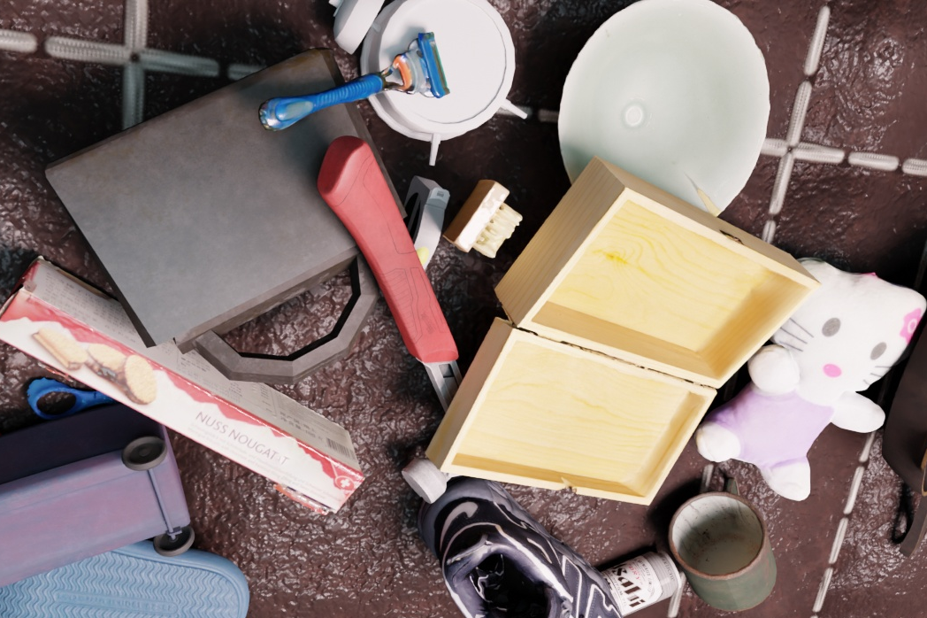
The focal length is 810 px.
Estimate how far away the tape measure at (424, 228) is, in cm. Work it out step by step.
Opposite edges: (440, 185), (422, 267)
True size across the view: about 6.2 cm
Size in pixels = sqrt((440 - 422)^2 + (267 - 185)^2) = 84 px
Depth = focal length * true size / size in pixels = 810 * 6.2 / 84 = 59.8 cm
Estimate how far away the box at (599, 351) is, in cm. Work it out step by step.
Opposite edges: (701, 209), (499, 482)
True size across the view: about 26.7 cm
Size in pixels = sqrt((701 - 499)^2 + (482 - 209)^2) = 340 px
Depth = focal length * true size / size in pixels = 810 * 26.7 / 340 = 63.6 cm
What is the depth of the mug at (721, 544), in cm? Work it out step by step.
Opposite edges: (693, 496), (758, 604)
True size across the view: about 11.7 cm
Size in pixels = sqrt((758 - 693)^2 + (604 - 496)^2) = 126 px
Depth = focal length * true size / size in pixels = 810 * 11.7 / 126 = 75.2 cm
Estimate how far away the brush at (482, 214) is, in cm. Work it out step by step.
Opposite edges: (505, 187), (462, 251)
True size across the view: about 5.5 cm
Size in pixels = sqrt((505 - 462)^2 + (251 - 187)^2) = 77 px
Depth = focal length * true size / size in pixels = 810 * 5.5 / 77 = 57.9 cm
